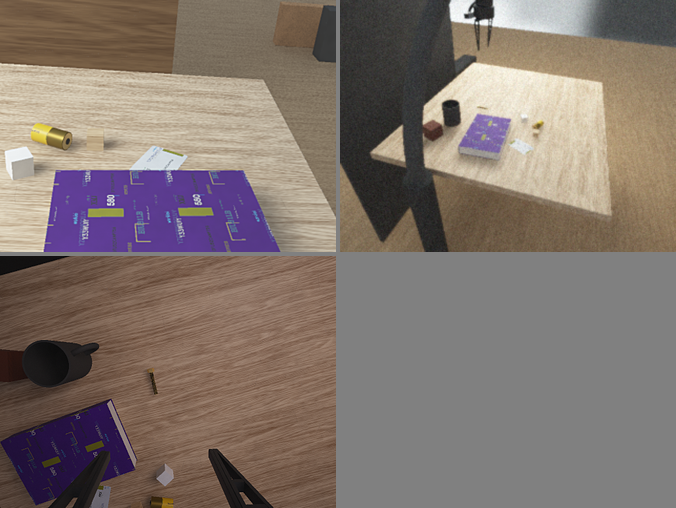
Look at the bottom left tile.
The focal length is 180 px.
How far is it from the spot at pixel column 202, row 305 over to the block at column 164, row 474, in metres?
My estimate is 0.360 m.

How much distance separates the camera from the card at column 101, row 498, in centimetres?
Its depth is about 42.6 cm.

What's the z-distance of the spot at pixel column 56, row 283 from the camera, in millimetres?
Approximately 350 mm.

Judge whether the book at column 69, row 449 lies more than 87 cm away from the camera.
nope

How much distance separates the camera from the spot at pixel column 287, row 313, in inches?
I'd say 14.8 in.

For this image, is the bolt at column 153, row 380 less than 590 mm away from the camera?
yep

